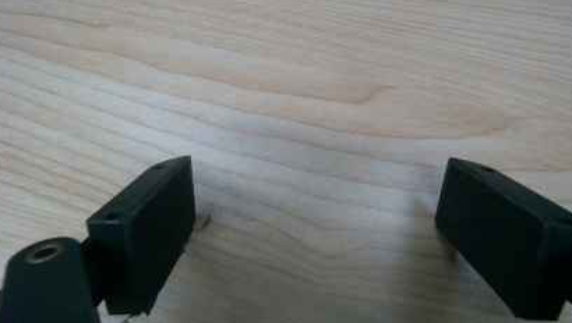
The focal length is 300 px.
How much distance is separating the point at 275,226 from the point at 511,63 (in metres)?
0.13

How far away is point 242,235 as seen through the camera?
0.337 feet

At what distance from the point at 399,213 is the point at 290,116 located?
0.06m

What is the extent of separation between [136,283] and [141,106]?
0.08m

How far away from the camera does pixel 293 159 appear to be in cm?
11.5

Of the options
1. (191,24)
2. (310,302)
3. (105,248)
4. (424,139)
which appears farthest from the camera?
(191,24)

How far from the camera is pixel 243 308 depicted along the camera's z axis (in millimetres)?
93

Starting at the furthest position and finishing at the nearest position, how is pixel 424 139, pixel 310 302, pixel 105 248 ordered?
pixel 424 139, pixel 310 302, pixel 105 248

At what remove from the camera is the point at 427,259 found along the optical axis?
0.10 m

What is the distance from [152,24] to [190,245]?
0.11m

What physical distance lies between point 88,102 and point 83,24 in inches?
1.98

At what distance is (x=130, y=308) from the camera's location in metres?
0.07

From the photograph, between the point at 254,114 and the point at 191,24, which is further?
the point at 191,24

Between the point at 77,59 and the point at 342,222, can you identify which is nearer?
the point at 342,222

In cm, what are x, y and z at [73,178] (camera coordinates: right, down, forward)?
(-7.8, 0.6, 11.1)

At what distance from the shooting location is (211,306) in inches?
3.67

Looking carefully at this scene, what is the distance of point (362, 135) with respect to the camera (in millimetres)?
120

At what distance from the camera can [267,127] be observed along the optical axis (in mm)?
121

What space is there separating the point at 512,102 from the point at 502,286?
0.09 meters

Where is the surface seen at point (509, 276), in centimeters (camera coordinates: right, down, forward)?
(5.0, 2.6, 6.7)

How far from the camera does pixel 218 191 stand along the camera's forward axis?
0.358ft

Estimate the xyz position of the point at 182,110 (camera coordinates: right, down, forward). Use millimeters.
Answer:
(-43, -21, 124)

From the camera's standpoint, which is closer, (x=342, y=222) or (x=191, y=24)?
(x=342, y=222)
